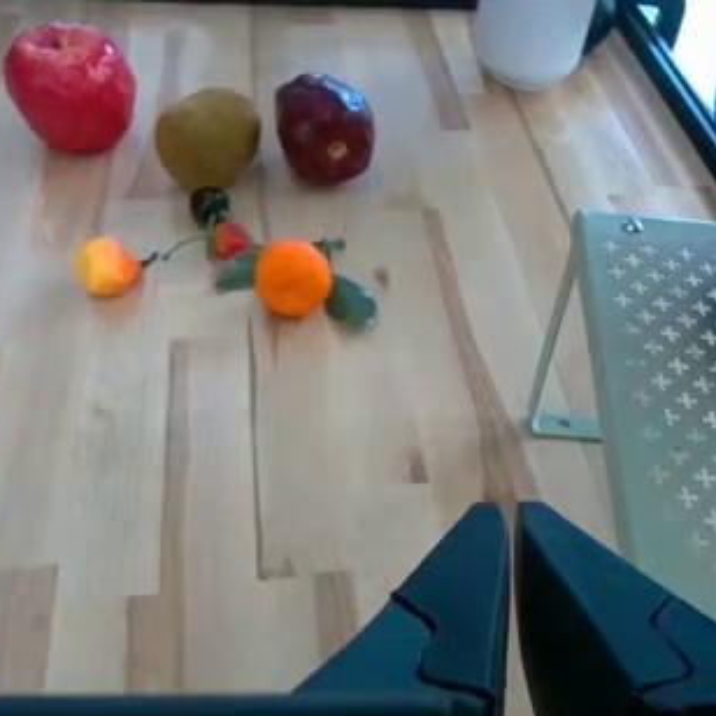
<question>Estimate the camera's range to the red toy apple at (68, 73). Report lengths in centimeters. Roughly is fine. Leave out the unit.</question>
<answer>47</answer>
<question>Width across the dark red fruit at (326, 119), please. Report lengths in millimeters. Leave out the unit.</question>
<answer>63</answer>
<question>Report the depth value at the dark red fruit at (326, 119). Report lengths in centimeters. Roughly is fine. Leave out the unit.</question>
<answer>49</answer>
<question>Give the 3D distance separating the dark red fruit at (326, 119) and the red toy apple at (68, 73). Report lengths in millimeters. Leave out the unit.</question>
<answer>164</answer>
